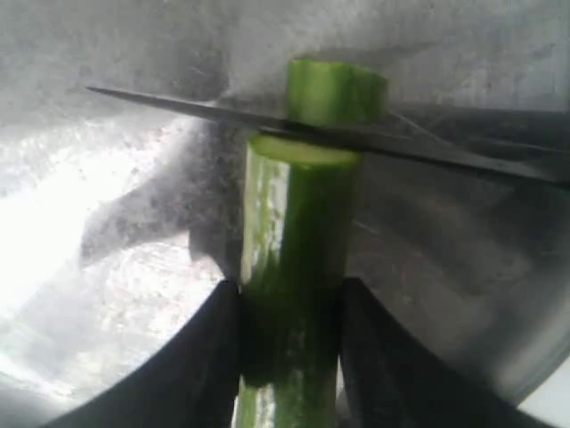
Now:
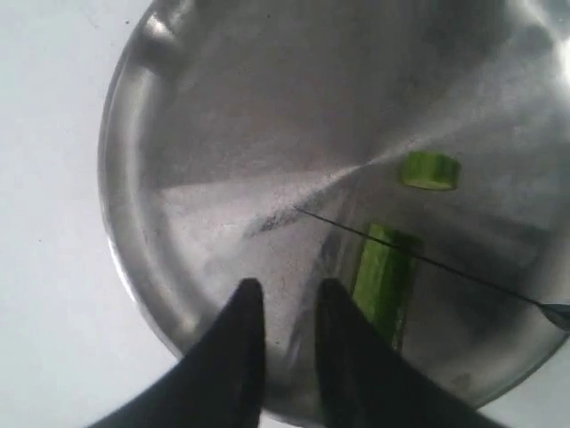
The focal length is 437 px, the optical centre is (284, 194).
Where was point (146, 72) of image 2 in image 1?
out of view
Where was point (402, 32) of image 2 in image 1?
out of view
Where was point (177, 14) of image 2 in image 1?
out of view
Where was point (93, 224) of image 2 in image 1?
out of view
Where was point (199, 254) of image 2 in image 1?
out of view
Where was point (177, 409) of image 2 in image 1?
on the gripper
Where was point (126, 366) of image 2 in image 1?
out of view
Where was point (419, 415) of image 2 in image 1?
on the gripper
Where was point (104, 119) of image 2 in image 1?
out of view
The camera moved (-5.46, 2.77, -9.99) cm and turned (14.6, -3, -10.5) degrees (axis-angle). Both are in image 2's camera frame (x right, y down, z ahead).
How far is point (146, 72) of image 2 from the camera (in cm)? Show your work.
In image 1: out of view, so can't triangulate
Depth by eye ≈ 23.2 cm
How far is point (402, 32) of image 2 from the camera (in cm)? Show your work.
In image 1: out of view, so can't triangulate
Depth by eye ≈ 23.4 cm
